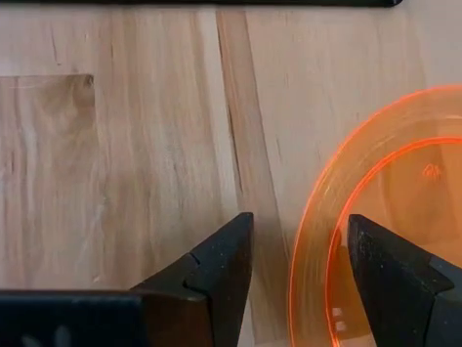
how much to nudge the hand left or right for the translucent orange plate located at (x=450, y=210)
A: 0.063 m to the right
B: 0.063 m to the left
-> A
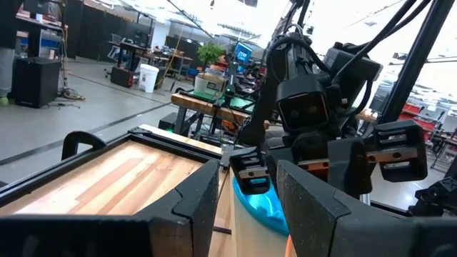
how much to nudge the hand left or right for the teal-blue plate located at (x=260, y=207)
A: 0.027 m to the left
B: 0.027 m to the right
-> B
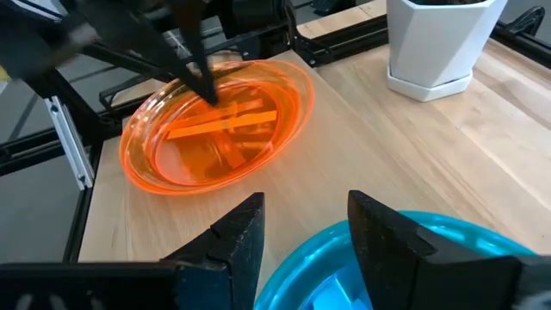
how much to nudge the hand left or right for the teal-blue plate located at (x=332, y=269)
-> 0.016 m to the right
